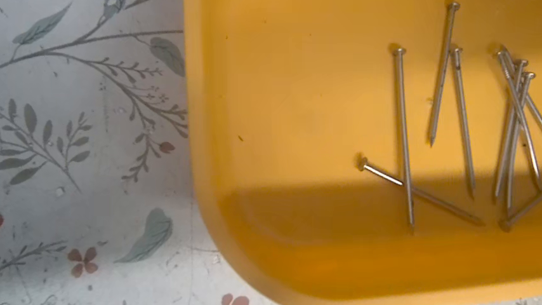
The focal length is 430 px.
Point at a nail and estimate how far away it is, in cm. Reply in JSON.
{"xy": [454, 4], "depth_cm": 22.9}
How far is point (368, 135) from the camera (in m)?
0.214
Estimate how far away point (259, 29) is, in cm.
20.7
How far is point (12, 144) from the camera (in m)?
0.182
